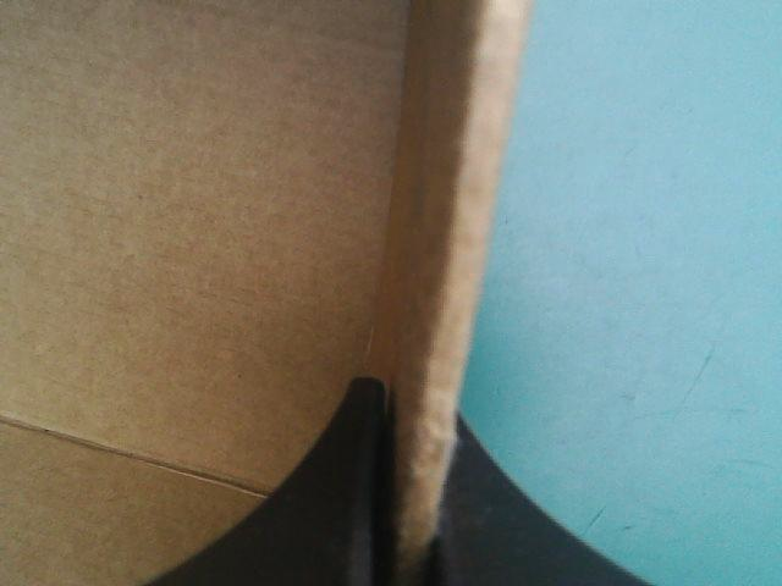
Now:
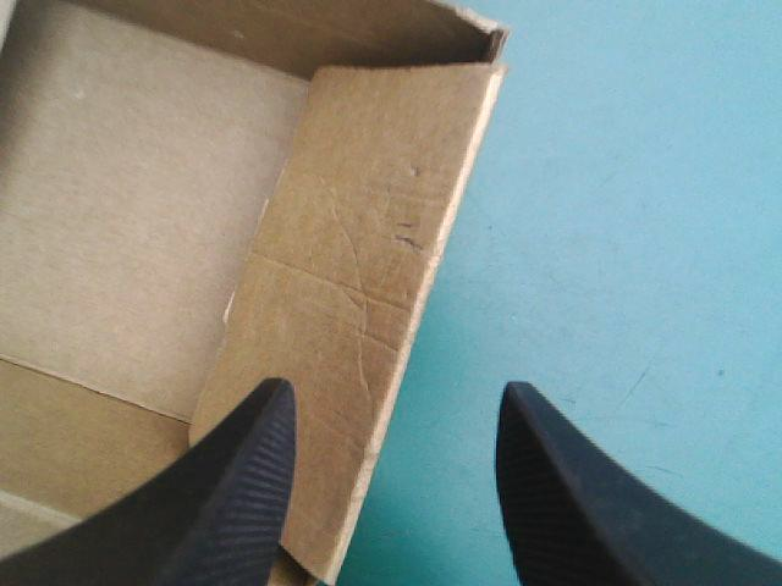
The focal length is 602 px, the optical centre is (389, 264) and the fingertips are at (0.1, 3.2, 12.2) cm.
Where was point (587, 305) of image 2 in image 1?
[628, 291]
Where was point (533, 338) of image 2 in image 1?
[574, 333]
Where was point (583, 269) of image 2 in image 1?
[617, 251]
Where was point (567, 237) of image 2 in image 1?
[594, 219]
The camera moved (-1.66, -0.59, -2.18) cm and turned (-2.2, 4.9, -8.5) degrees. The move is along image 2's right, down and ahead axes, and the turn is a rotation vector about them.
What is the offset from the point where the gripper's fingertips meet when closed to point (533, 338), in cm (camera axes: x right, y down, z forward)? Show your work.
Match in image 1: (574, 333)
Lens distortion: small
With the camera's turn undone = (574, 333) rotated by (2.2, -4.9, 8.5) degrees = (508, 331)
Disparity in x = 508 − 533 = -25 px
Pixels from centre = 508 − 389 = 119 px
Depth = (focal length × move right − pixels from centre × move ahead) / disparity = (602 × (-1.66) − 119 × (-2.18)) / (-25) = (-999.32 − (-259.42)) / (-25) = -739.9 / (-25) = 29.6 cm
Right of the camera = (x − centre x) × depth / focal length = (533 − 389) × 29.6 / 602 = 7.1 cm
Down from the camera = (y − centre y) × depth / focal length = (338 − 264) × 29.6 / 602 = 3.6 cm
Offset = (right, down, depth) − fingertips = (7.1, 3.6, 29.6) − (0.1, 3.2, 12.2) = (7.0, 0.4, 17.4) cm
Would the fingertips close on that exact spot? no
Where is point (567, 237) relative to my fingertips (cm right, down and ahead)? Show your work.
Match in image 1: (594, 219)
Lens distortion: small
With the camera's turn undone = (594, 219) rotated by (2.2, -4.9, 8.5) degrees = (545, 224)
Disparity in x = 545 − 567 = -22 px
Pixels from centre = 545 − 389 = 156 px
Depth = (focal length × move right − pixels from centre × move ahead) / disparity = (602 × (-1.66) − 156 × (-2.18)) / (-22) = (-999.32 − (-340.08)) / (-22) = -659.24 / (-22) = 30.0 cm
Right of the camera = (x − centre x) × depth / focal length = (567 − 389) × 30.0 / 602 = 8.9 cm
Down from the camera = (y − centre y) × depth / focal length = (237 − 264) × 30.0 / 602 = -1.3 cm
Offset = (right, down, depth) − fingertips = (8.9, -1.3, 30.0) − (0.1, 3.2, 12.2) = (8.8, -4.5, 17.8) cm
Would the fingertips close on that exact spot? no
